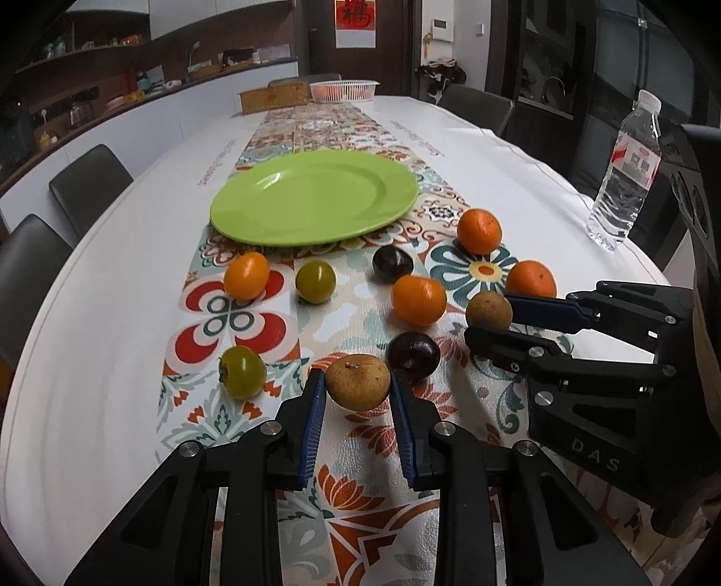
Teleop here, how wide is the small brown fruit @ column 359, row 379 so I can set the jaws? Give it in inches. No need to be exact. 1 inch
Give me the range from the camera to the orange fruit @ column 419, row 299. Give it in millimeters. 156 millimeters
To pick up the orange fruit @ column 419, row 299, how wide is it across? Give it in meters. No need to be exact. 0.03 meters
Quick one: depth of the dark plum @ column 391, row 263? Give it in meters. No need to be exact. 0.18 meters
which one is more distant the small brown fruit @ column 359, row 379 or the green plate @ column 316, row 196 The green plate
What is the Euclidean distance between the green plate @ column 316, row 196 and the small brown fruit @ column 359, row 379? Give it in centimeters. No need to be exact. 23 centimeters
